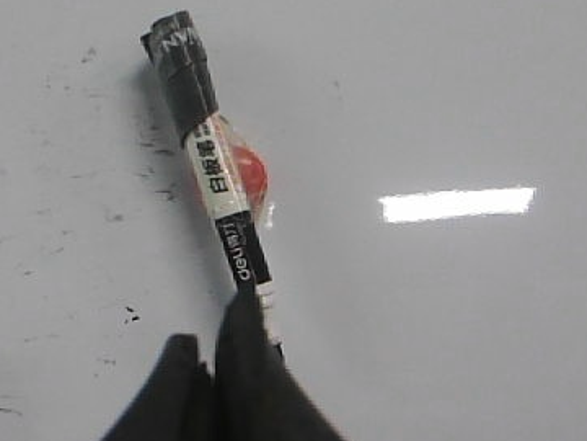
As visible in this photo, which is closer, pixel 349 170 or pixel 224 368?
pixel 224 368

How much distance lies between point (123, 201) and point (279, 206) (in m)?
0.064

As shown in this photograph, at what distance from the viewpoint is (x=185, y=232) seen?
0.321m

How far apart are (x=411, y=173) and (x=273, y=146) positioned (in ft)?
0.189

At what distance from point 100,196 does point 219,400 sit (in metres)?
0.216

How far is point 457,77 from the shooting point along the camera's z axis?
338mm

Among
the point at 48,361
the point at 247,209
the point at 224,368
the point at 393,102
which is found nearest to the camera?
the point at 224,368

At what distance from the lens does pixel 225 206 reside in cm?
28.3

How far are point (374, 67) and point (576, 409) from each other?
15.7 cm

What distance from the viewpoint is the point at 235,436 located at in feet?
0.343

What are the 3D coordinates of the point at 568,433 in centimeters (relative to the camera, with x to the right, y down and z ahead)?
(10.6, 8.3, 32.6)

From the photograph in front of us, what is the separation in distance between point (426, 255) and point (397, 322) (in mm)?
29

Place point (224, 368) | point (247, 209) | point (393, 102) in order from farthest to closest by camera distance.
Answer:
point (393, 102)
point (247, 209)
point (224, 368)

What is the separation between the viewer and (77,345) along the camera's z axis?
313 millimetres

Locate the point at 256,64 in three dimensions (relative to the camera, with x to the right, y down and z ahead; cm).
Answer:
(-1.5, -6.5, 33.0)

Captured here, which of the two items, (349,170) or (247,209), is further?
(349,170)

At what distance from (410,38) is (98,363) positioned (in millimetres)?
184

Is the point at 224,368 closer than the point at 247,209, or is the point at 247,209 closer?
the point at 224,368

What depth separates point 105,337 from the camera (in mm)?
314

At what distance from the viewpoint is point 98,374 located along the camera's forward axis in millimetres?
313

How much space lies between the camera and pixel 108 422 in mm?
314

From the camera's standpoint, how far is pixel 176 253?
0.320 meters

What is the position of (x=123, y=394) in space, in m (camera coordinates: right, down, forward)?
(-0.068, 0.069, 0.314)
